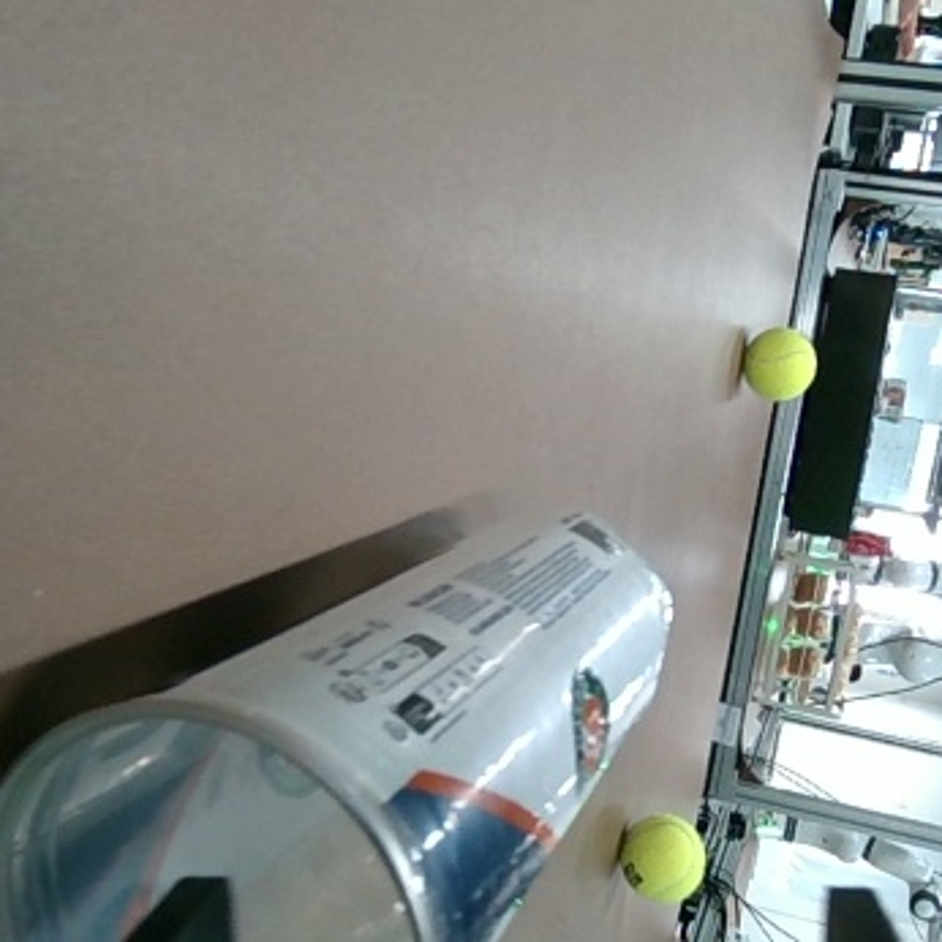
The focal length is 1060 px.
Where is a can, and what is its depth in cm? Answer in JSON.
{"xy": [379, 771], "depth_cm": 15.7}
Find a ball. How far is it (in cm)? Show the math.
Pixel: (662, 858)
Opposite edges: (664, 815), (664, 899)
Size in the image = 899 - 815 = 84 px
Physical size ≈ 6.3 cm
Depth = focal length × physical size / size in the image = 1060 × 6.3 / 84 = 79.5 cm
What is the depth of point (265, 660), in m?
0.17
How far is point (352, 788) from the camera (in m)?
0.15
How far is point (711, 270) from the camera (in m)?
0.71
